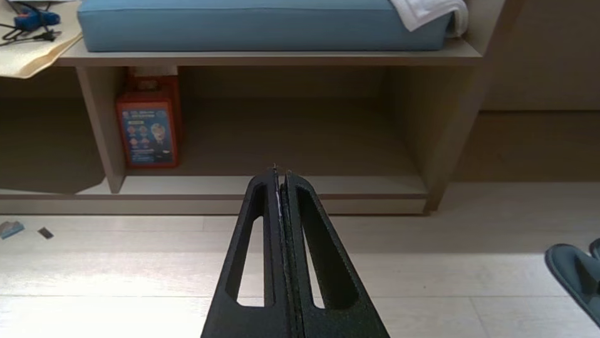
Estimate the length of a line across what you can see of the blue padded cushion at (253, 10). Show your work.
Real span ≈ 59.5 cm
Opposite edges: (78, 12), (396, 10)
Span in the image = √((396 − 78)² + (12 − 10)²) = 318 px
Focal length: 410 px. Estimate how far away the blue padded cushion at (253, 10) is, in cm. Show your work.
Depth = focal length × real span / span in the image = 410 × 59.5 / 318 = 76.7 cm
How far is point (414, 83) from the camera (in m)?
1.097
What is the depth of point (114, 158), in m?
0.996
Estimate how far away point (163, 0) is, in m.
0.764
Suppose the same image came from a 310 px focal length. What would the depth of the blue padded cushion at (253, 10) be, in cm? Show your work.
Depth = focal length × real span / span in the image = 310 × 59.5 / 318 = 58.0 cm
